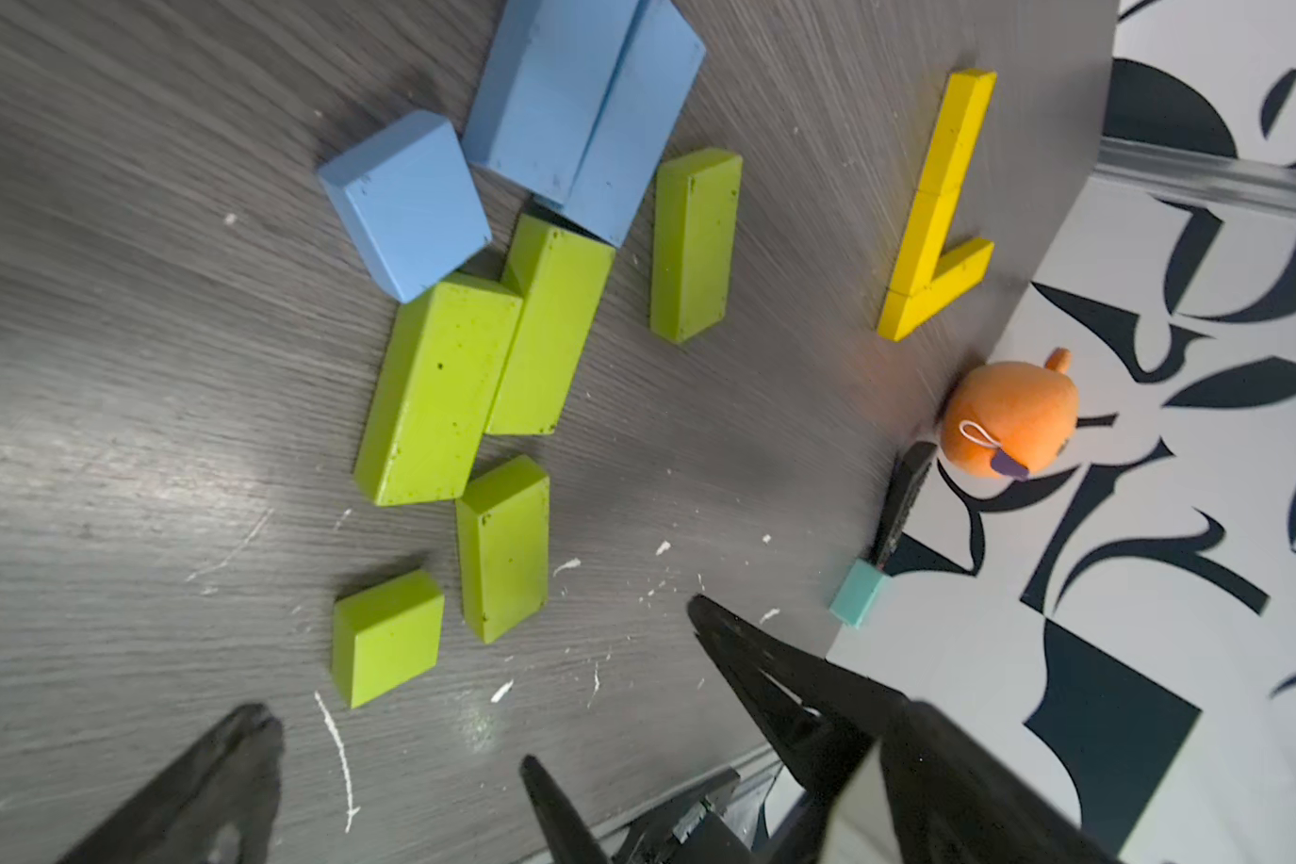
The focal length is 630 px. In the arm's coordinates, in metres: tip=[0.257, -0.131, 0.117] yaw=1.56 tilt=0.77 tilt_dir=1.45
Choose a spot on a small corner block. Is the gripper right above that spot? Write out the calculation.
Small corner block: pixel (500, 511)
Going straight down, the gripper lands at: (285, 436)
Gap right in the image ≈ 0.053 m
Gap up in the image ≈ -0.045 m
Image right, in the arm's axes = (cos(yaw), sin(yaw)) = (cos(1.56), sin(1.56)) = (0.011, 1.000)
Image up, in the arm's axes = (-sin(yaw), cos(yaw)) = (-1.000, 0.011)
Move = gap right * image right + gap up * image up = 0.053 * (0.011, 1.000) + (-0.045) * (-1.000, 0.011) = (0.046, 0.053) m
Goal = tip + move = (0.257, -0.131) + (0.046, 0.053) = (0.303, -0.078) m
Distance to move = sqrt(0.046^2 + 0.053^2) = 0.070 m
Lined up (within 0.02 m)? 0.070 >= 0.02, so no
